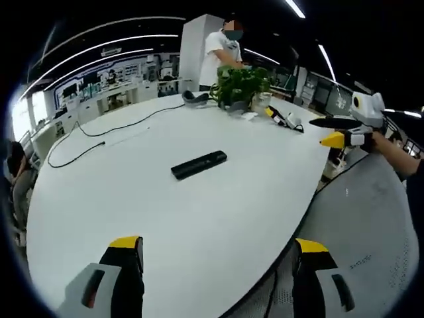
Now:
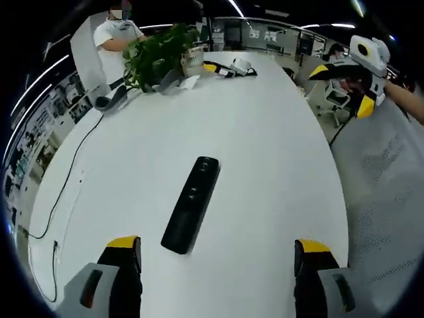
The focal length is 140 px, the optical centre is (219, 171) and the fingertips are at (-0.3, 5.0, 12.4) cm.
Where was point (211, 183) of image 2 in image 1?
[216, 163]
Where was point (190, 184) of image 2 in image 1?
[206, 157]
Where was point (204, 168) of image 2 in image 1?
[219, 156]
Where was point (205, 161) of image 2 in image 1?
[221, 153]
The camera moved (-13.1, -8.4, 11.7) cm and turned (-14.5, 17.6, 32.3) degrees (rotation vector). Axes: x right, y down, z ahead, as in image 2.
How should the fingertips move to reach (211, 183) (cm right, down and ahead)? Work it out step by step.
Same point in image 1: (216, 163)
Lens distortion: small
Without the rotation = (216, 163) rotated by (14.5, -17.6, -32.3) degrees = (157, 142)
Parallax in x = 157 - 211 = -54 px
Pixels from centre = 157 - 219 = -62 px
Depth = (focal length × move right - pixels from centre × move ahead) / parallax = (140 × (-13.1) - (-62) × 11.7) / (-54) = (-1834 - (-725.4)) / (-54) = -1108.6 / (-54) = 20.5 cm
Right of the camera = (x - centre x) × depth / focal length = (211 - 219) × 20.5 / 140 = -1.2 cm
Down from the camera = (y - centre y) × depth / focal length = (183 - 171) × 20.5 / 140 = 1.8 cm
Offset = (right, down, depth) - fingertips = (-1.2, 1.8, 20.5) - (-0.3, 5.0, 12.4) = (-0.9, -3.2, 8.1) cm
Between the fingers? no
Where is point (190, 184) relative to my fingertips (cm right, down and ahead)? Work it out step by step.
Same point in image 1: (206, 157)
Lens distortion: small
Without the rotation = (206, 157) rotated by (14.5, -17.6, -32.3) degrees = (143, 142)
Parallax in x = 143 - 190 = -47 px
Pixels from centre = 143 - 219 = -76 px
Depth = (focal length × move right - pixels from centre × move ahead) / parallax = (140 × (-13.1) - (-76) × 11.7) / (-47) = (-1834 - (-889.2)) / (-47) = -944.8 / (-47) = 20.1 cm
Right of the camera ≈ -4.3 cm
Down from the camera ≈ 1.9 cm
Offset = (right, down, depth) - fingertips = (-4.3, 1.9, 20.1) - (-0.3, 5.0, 12.4) = (-4.0, -3.1, 7.7) cm
Between the fingers? no
